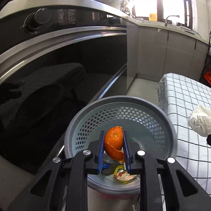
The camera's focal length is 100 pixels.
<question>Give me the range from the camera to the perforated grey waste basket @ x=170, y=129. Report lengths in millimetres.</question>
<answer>196 mm.</answer>
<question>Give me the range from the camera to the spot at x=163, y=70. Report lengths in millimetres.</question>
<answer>1067 mm.</answer>
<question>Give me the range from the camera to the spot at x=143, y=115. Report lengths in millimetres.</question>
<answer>301 mm.</answer>
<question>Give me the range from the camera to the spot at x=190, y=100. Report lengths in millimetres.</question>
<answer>297 mm.</answer>
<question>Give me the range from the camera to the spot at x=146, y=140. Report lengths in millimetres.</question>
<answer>322 mm.</answer>
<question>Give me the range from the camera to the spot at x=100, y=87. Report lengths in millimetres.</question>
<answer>489 mm.</answer>
